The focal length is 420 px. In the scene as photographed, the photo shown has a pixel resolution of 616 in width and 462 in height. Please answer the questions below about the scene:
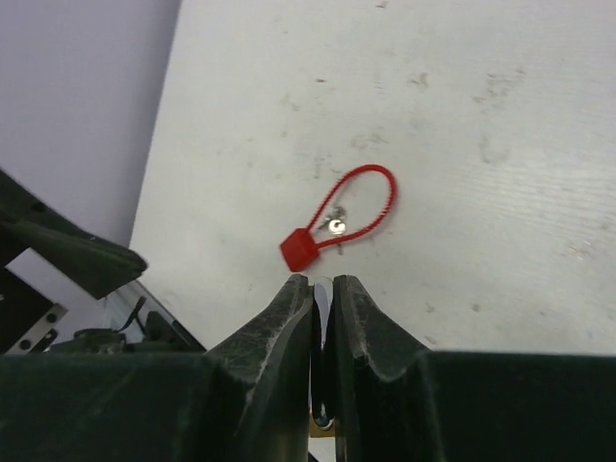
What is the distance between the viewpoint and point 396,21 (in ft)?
1.206

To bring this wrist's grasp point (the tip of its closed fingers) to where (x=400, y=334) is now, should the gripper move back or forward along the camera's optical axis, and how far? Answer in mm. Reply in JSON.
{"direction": "back", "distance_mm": 61}

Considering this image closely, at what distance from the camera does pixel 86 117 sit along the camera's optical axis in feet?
2.297

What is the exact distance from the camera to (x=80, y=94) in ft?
2.250

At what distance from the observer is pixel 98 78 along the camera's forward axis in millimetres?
696

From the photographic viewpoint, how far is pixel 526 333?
0.866 feet

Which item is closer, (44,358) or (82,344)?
(44,358)

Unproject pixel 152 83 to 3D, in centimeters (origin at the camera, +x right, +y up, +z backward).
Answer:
(-27.3, 26.1, -74.9)

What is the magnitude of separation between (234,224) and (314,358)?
42.0cm

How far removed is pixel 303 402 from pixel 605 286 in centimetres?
22.0

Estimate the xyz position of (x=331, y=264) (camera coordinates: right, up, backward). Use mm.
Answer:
(23, -31, -397)

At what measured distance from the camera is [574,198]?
0.251 metres

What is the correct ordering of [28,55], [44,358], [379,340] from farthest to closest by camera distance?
[28,55], [379,340], [44,358]

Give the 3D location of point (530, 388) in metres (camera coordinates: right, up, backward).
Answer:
(0.017, -0.012, -0.031)

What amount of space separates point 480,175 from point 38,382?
30.6cm

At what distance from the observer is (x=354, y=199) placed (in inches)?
15.10

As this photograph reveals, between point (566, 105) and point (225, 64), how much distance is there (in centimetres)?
44.8

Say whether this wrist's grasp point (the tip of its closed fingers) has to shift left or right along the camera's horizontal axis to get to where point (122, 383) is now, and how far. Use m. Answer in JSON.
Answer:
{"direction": "left", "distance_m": 0.020}

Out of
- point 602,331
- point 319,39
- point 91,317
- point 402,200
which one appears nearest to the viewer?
point 602,331

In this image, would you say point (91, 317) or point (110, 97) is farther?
point (91, 317)

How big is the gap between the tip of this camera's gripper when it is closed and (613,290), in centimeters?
19.1

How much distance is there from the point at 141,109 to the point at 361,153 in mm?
522

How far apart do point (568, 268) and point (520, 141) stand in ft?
0.297

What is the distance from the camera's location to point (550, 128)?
264 mm

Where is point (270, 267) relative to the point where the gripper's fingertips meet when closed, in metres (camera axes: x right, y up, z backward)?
(-0.045, -0.022, -0.315)

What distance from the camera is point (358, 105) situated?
391 millimetres

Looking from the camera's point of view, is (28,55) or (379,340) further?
(28,55)
